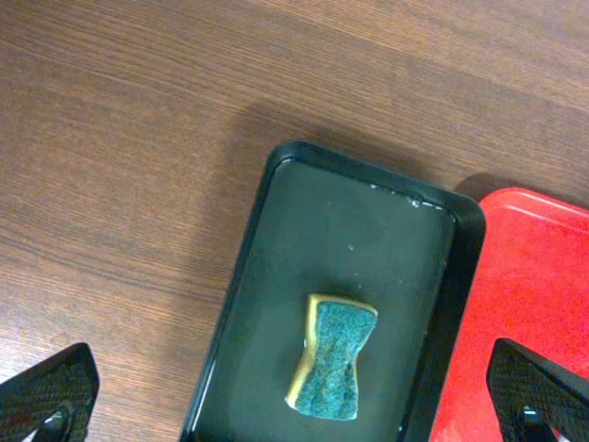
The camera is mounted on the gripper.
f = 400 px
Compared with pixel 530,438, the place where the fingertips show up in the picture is higher.
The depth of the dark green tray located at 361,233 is 35 cm.
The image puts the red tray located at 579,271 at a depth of 38 cm.
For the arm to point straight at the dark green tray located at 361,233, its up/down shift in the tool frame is 9 cm down.
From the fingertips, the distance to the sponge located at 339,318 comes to 23 cm.
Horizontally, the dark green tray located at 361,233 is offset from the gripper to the right.
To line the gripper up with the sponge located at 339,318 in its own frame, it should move 3 cm right and 14 cm down.
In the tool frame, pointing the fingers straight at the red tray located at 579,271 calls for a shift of 27 cm right and 14 cm down.
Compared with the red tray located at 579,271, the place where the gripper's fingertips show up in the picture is lower.
